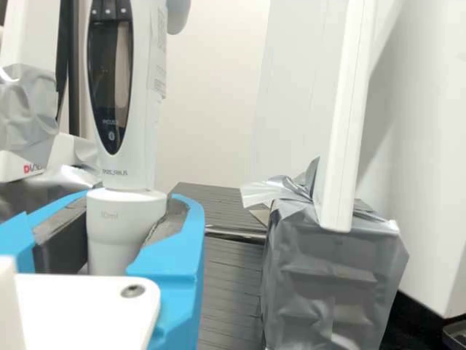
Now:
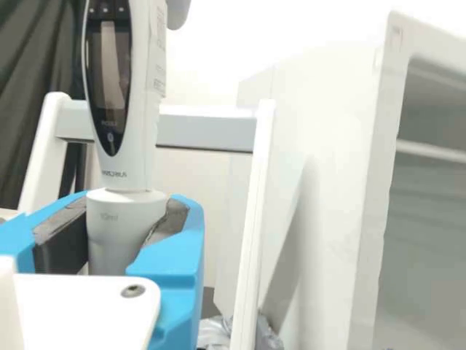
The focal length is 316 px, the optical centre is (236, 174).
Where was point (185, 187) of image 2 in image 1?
[193, 93]
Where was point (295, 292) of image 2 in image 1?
[383, 142]
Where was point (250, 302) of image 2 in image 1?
[356, 122]
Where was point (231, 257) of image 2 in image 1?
[270, 136]
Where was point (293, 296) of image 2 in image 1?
[380, 148]
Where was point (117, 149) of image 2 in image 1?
moved
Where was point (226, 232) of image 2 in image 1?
[261, 112]
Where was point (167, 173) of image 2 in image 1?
[172, 77]
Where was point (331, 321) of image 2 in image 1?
[455, 157]
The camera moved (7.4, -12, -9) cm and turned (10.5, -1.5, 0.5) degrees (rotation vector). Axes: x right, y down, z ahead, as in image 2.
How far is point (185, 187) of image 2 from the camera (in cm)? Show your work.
In image 1: (193, 93)
Lens distortion: small
Without the rotation = (193, 93) rotated by (-10.5, 1.5, -0.5) degrees = (202, 153)
Disparity in y = 153 - 187 = -34 px
Pixels from centre = 153 - 174 = -21 px
Depth = (focal length × move down - pixels from centre × move ahead) / disparity = (316 × (-12) - (-21) × (-9)) / (-34) = (-3792 - 189) / (-34) = -3981 / (-34) = 117.1 cm
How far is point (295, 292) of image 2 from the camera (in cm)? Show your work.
In image 1: (383, 142)
Lens distortion: small
Without the rotation = (383, 142) rotated by (-10.5, 1.5, -0.5) degrees = (393, 199)
Disparity in x = 393 - 295 = 98 px
Pixels from centre = 393 - 236 = 157 px
Depth = (focal length × move right - pixels from centre × move ahead) / disparity = (316 × 7.4 - 157 × (-9)) / 98 = (2338.4 - (-1413)) / 98 = 3751.4 / 98 = 38.3 cm
